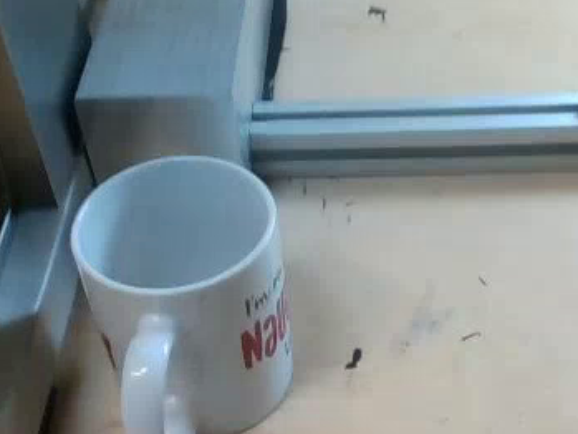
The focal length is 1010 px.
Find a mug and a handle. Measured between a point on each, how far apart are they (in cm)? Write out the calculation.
Mug: at (176, 241), depth ≈ 44.7 cm
Handle: at (154, 398), depth ≈ 36.3 cm
Gap in the image plane ≈ 6.6 cm
Depth gap = 44.7 − 36.3 = 8.4 cm
Total distance = √(gap in the image plane² + depth gap²) = √(6.6² + 8.4²) = 10.7 cm
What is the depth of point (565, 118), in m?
0.523
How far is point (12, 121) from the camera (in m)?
0.441
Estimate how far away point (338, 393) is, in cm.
45.4
